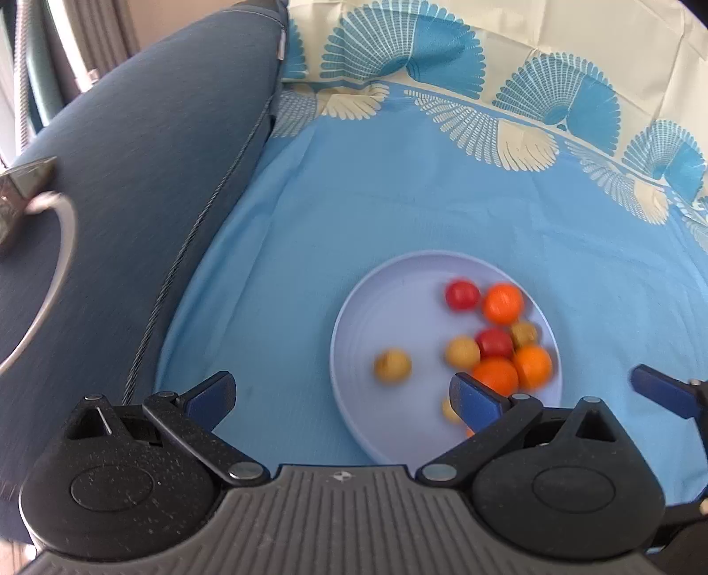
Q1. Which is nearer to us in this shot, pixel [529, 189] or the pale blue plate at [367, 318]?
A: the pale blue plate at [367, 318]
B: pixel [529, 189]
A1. A

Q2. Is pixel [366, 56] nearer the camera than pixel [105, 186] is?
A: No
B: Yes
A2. A

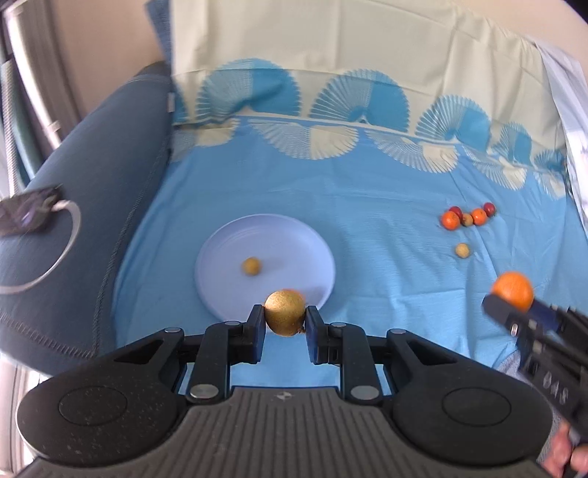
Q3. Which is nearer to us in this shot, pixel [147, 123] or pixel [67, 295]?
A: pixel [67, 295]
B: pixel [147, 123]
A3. A

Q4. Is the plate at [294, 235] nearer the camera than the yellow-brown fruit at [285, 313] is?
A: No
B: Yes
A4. A

